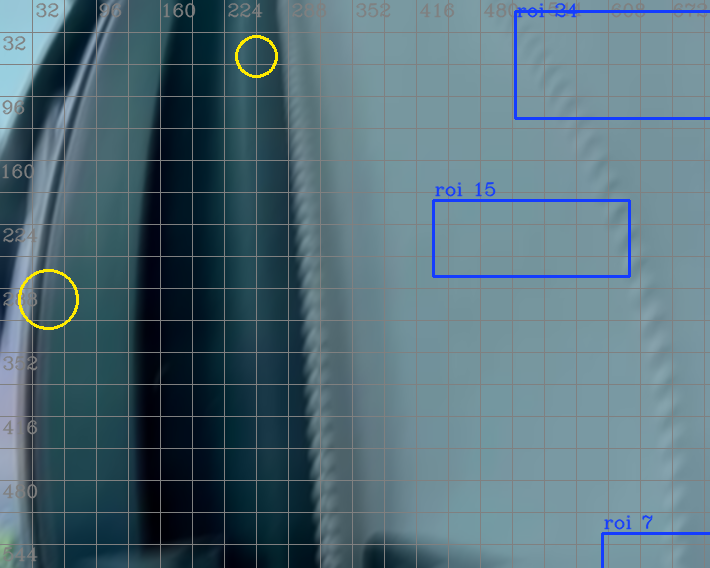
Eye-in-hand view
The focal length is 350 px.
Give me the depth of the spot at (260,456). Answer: The camera is 3.5 in from the spot at (260,456).
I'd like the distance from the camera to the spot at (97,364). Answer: Depth: 3.3 in.
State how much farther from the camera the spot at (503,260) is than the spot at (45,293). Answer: 1.6 in, approximately.
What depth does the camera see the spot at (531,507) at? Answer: Close to 3.7 in.
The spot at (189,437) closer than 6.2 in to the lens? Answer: Yes
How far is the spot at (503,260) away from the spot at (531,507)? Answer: Somewhere around 3.1 in.
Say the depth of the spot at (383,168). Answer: Roughly 5.6 in from the viewpoint.
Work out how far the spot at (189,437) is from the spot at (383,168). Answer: 4.7 in
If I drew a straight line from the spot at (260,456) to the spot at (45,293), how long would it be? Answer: Approximately 3.0 in.
